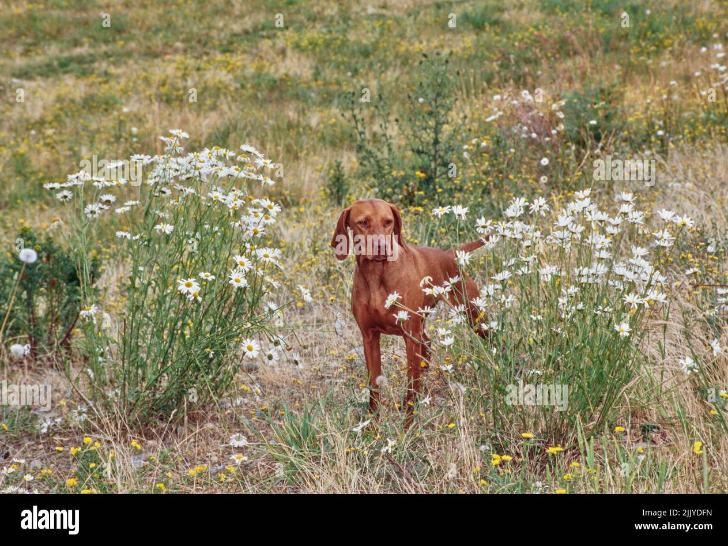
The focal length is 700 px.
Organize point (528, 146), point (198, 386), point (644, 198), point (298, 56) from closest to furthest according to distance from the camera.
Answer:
point (198, 386)
point (644, 198)
point (528, 146)
point (298, 56)

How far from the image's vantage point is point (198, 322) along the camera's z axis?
11.3ft

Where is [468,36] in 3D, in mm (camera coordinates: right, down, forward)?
(2000, -4506, 13391)

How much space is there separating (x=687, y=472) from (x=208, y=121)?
877cm

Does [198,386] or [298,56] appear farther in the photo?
[298,56]

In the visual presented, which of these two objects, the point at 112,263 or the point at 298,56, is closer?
the point at 112,263

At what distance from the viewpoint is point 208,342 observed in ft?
11.3

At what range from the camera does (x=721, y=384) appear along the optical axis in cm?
316

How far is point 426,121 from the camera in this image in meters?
6.11

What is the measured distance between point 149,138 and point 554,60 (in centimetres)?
596

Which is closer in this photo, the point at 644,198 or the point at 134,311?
the point at 134,311

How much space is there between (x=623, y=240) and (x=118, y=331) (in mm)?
3464

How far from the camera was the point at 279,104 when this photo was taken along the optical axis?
11.1 meters

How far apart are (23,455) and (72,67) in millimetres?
14963

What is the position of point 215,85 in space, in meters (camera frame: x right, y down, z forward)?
(-2.65, -3.34, 12.53)

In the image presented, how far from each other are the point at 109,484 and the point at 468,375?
1760 millimetres

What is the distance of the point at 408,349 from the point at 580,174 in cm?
356

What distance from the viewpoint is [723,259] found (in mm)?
4460

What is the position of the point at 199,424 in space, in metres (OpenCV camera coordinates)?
(-0.84, 0.78, 3.61)

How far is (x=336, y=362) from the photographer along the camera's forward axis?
4.16 meters

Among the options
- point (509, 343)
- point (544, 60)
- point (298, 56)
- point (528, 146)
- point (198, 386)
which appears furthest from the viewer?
point (298, 56)

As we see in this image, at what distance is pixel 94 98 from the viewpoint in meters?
13.0

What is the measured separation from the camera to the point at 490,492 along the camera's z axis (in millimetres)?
2686
